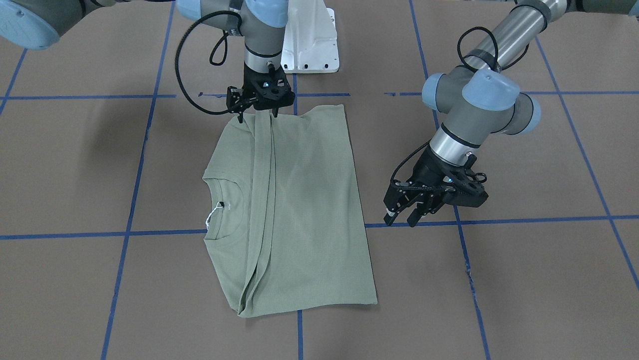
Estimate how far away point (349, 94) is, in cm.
101.3
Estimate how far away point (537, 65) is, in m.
1.09
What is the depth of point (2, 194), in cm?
84.0
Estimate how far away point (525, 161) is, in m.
0.94
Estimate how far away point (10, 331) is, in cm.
71.7
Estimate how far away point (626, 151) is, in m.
0.97
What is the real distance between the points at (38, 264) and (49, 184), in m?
0.20
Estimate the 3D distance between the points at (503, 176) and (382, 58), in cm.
49.9
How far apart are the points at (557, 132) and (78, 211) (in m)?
1.29
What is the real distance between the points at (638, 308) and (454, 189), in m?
0.63
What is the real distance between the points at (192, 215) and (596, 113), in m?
1.18
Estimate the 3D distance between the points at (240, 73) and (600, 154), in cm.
104.8
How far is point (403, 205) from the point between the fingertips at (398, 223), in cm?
7.2
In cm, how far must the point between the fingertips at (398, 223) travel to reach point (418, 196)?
9.7
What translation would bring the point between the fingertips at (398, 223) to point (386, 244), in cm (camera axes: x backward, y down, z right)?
-10.4, 6.3, -0.5
